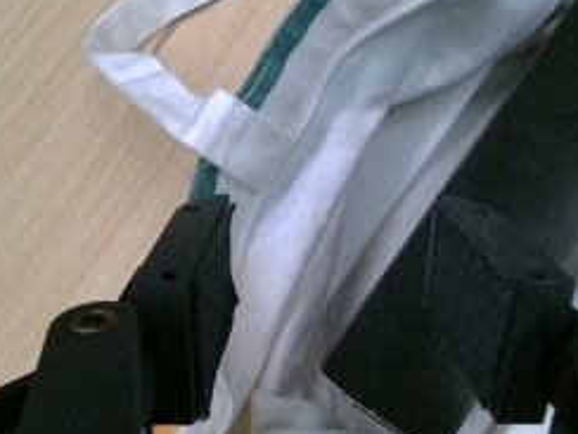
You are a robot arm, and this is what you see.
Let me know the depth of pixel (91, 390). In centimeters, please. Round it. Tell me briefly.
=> Roughly 6 centimetres.
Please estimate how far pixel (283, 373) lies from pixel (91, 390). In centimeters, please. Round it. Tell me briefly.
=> Close to 14 centimetres.
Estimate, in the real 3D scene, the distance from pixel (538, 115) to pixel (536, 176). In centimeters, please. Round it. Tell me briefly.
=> About 2 centimetres, straight-line.
